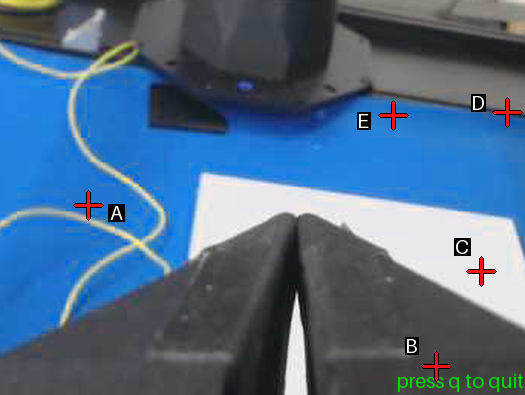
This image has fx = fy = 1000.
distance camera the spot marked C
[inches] 25.3 inches
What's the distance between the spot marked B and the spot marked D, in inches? 31.7 inches
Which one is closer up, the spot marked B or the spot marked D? the spot marked B
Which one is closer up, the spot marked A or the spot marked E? the spot marked A
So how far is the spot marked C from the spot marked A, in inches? 10.1 inches
